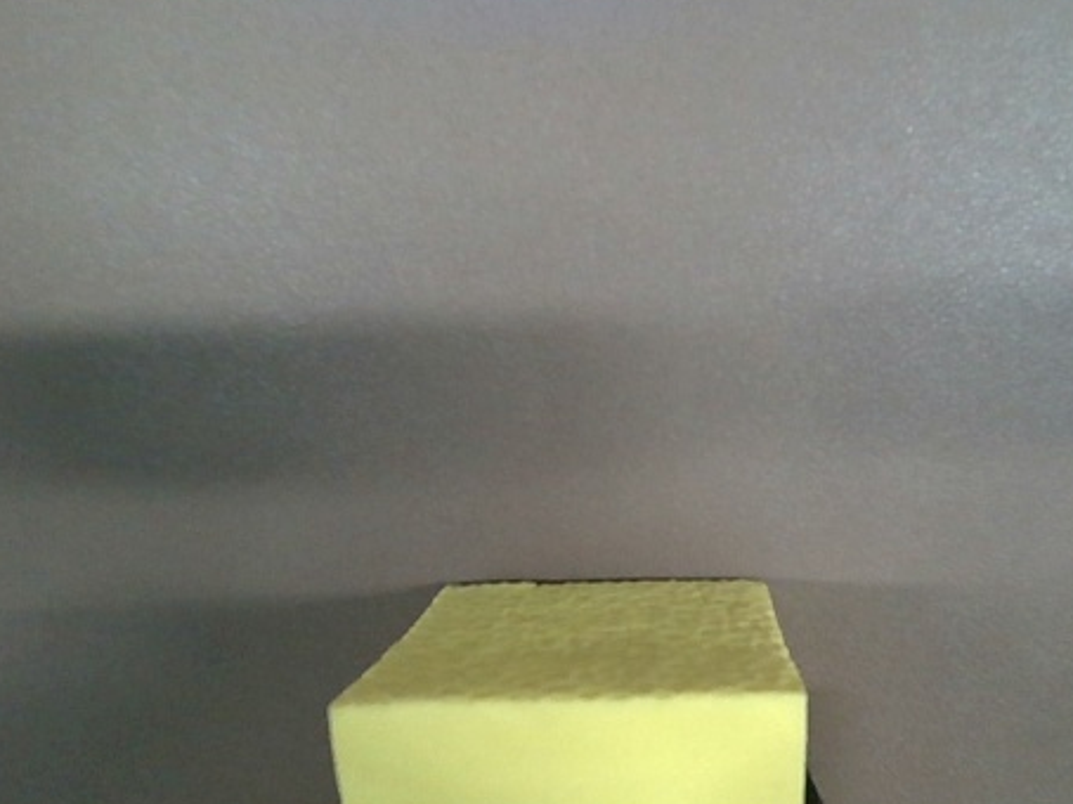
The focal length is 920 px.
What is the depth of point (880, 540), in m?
0.170
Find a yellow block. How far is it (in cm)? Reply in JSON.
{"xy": [573, 760], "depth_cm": 10.8}
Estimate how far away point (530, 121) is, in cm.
16.2
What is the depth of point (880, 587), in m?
0.171
